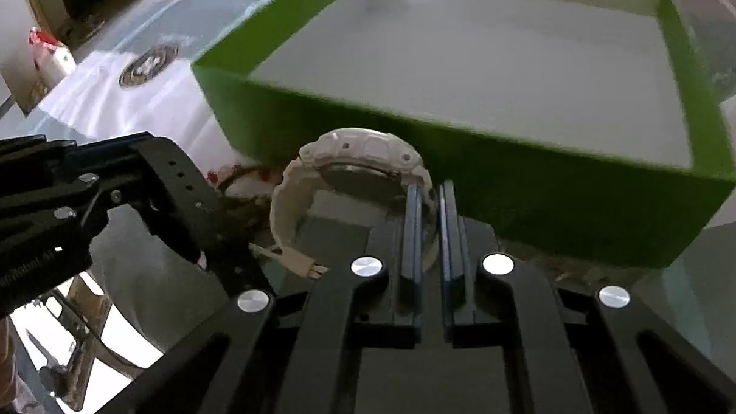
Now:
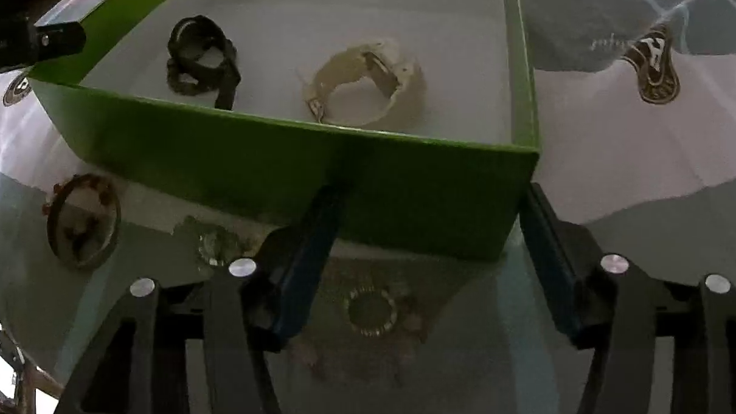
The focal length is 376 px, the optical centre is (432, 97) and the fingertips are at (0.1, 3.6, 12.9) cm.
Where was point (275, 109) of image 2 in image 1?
[471, 119]
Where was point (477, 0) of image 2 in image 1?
[635, 34]
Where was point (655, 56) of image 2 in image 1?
out of view
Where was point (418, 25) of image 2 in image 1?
[580, 51]
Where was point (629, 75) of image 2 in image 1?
out of view
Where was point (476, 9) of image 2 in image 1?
[635, 42]
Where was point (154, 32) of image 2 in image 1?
[318, 33]
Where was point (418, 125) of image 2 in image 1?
[607, 145]
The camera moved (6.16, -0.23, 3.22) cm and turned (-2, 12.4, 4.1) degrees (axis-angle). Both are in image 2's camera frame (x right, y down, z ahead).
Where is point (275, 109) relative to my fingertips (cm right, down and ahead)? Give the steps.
Match in image 1: (471, 119)
Lens distortion: too large to triangulate
Depth ≈ 20.4 cm
Right of the camera ≈ -9.1 cm
Down from the camera ≈ 0.7 cm
Offset = (right, down, depth) - fingertips = (-9.1, 0.7, 20.4) - (0.1, 3.6, 12.9) = (-9.2, -2.9, 7.5) cm
Would closing now pinch that exact spot? no
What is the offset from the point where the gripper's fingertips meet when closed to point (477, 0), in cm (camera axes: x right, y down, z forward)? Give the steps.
Match in image 1: (635, 34)
Lens distortion: too large to triangulate
Depth ≈ 27.6 cm
Right of the camera ≈ 3.4 cm
Down from the camera ≈ -7.4 cm
Offset = (right, down, depth) - fingertips = (3.4, -7.4, 27.6) - (0.1, 3.6, 12.9) = (3.3, -11.0, 14.7) cm
Would closing now pinch that exact spot? no
